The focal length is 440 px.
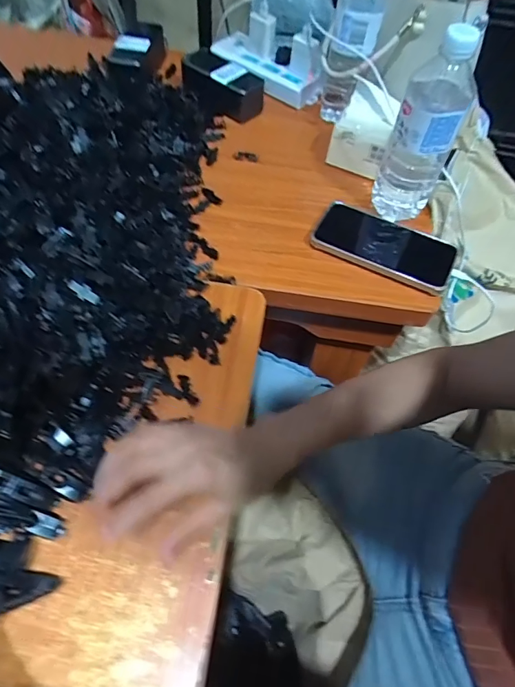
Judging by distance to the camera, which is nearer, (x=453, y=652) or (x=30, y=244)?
(x=453, y=652)

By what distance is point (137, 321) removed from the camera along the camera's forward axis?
1.396ft

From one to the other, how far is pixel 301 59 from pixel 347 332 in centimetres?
43.8

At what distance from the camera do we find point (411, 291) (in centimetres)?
51.5

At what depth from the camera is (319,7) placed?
1.595 m

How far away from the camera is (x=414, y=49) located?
60.0 cm

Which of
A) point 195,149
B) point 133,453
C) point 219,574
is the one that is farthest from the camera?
point 195,149

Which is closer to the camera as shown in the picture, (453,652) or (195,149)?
(453,652)

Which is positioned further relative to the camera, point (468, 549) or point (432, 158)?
point (432, 158)

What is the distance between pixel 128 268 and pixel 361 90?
407 millimetres

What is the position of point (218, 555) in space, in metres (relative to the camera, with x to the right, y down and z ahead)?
(-0.031, 0.172, 0.356)

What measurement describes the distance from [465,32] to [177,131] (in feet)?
1.178

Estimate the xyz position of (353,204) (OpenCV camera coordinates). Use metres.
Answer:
(0.132, -0.190, 0.603)

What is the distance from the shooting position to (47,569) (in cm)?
34.6

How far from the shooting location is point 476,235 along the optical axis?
2.376 feet

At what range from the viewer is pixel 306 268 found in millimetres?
527

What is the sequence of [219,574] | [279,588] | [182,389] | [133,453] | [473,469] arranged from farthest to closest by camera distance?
1. [279,588]
2. [473,469]
3. [182,389]
4. [219,574]
5. [133,453]

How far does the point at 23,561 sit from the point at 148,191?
16.08 inches

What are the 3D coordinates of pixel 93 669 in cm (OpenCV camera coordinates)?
(-11.7, 23.3, 31.5)

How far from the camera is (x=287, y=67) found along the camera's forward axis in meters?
0.690

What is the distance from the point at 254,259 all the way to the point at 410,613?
41.3 cm

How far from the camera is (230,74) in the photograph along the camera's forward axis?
0.646m
